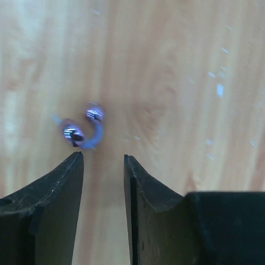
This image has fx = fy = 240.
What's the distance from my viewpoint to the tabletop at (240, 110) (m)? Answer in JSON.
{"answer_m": 0.184}
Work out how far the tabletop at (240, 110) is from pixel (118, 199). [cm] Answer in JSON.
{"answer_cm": 11.2}
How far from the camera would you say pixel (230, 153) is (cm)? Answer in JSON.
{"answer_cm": 19.2}
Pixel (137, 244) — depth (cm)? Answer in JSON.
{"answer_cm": 8.6}
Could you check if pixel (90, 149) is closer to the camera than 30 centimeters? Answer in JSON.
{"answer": true}
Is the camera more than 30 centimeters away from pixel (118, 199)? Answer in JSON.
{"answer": false}
